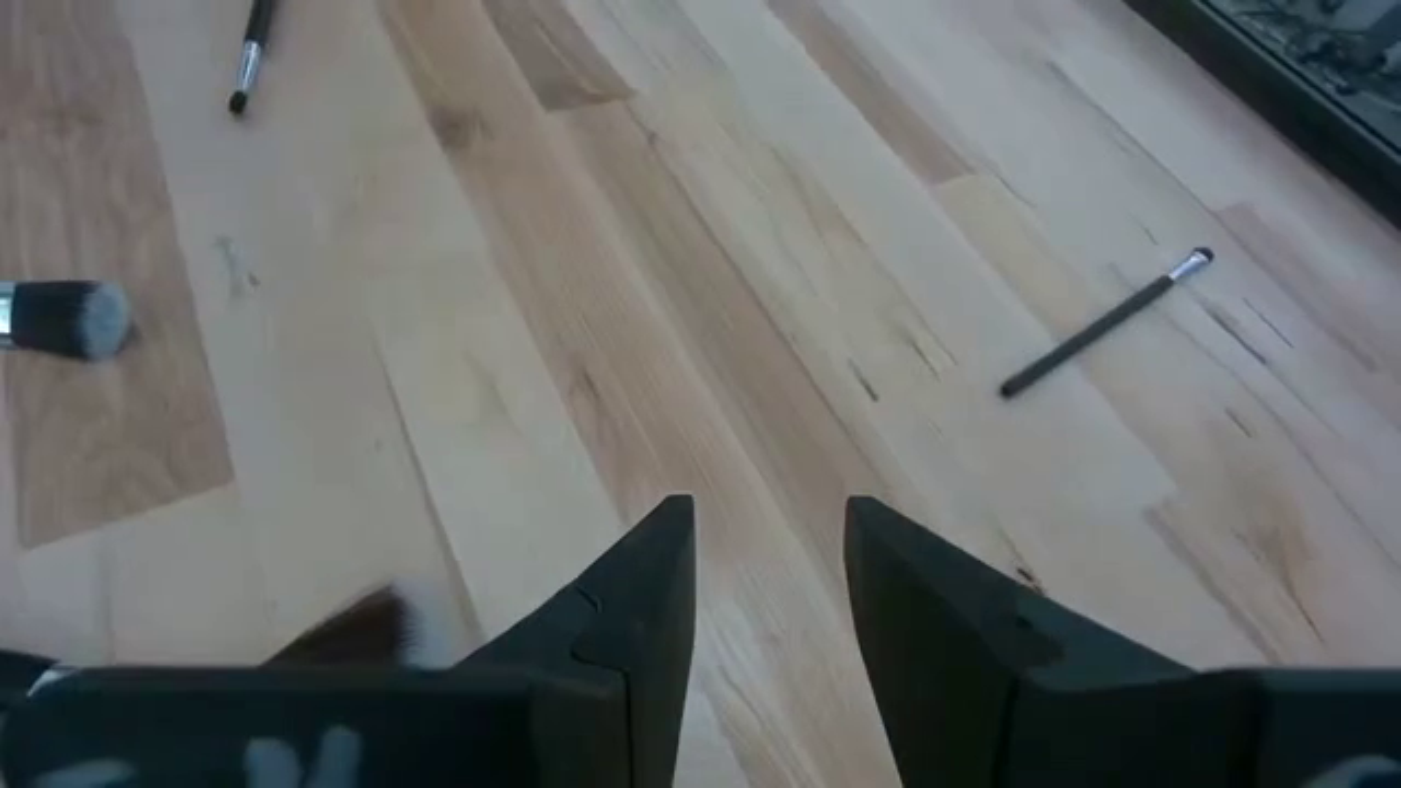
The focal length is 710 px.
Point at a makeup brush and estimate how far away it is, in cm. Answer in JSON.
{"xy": [66, 318], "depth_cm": 18.8}
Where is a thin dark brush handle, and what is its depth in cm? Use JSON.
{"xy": [1150, 294], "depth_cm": 28.1}
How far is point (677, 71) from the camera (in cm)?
30.5
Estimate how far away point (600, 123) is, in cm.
27.9
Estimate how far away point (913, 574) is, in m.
0.08
